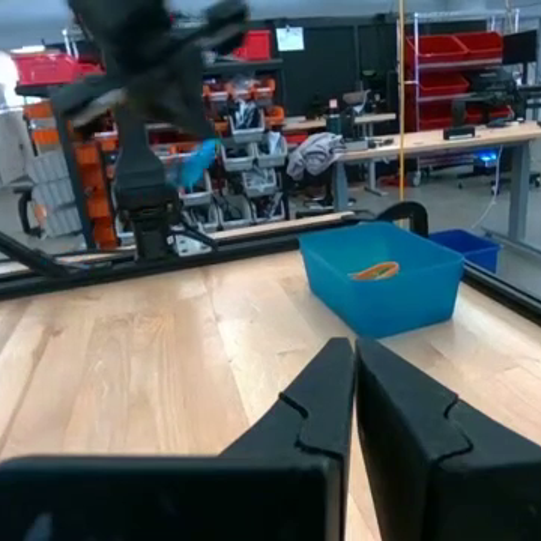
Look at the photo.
Q1. How much left-right adjustment before the fingers are lined up with the teal bin near (386, 307)?
A1. right by 0.072m

Q2. Find the depth of the teal bin near (386, 307).
A2. approx. 0.476m

